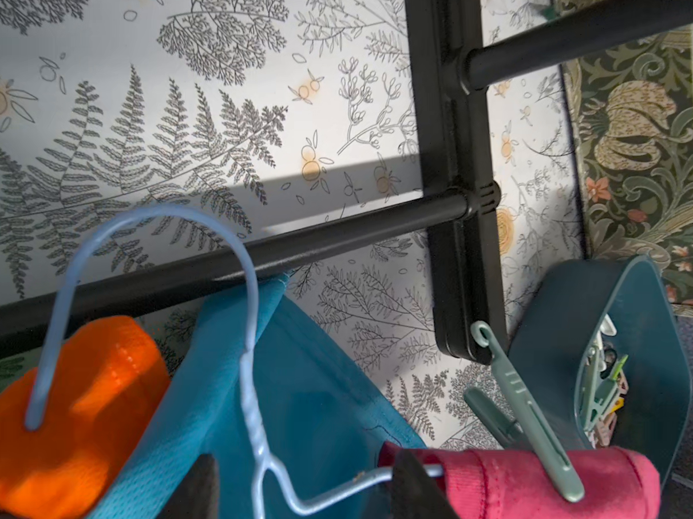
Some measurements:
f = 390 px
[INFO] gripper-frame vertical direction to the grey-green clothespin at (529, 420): down
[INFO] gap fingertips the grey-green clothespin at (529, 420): 14 centimetres
